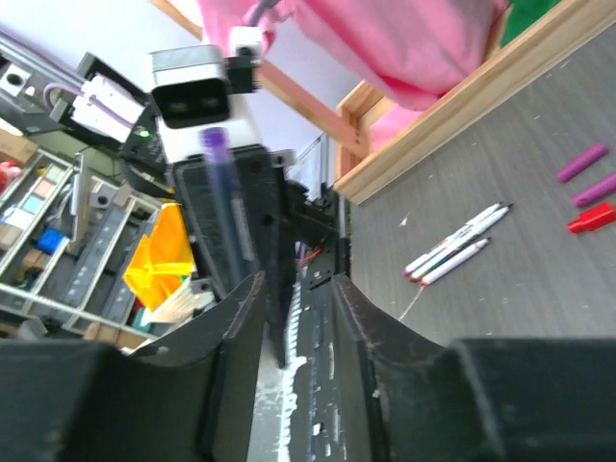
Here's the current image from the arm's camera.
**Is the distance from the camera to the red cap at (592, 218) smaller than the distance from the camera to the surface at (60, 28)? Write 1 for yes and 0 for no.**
1

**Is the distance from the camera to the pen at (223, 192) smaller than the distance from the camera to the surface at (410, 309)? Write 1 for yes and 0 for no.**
1

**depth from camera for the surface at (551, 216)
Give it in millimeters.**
341 millimeters

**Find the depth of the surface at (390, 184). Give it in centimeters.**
56.5 centimeters

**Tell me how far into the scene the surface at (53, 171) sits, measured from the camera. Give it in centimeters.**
380.5 centimeters

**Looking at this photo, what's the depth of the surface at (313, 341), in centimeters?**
53.6 centimeters

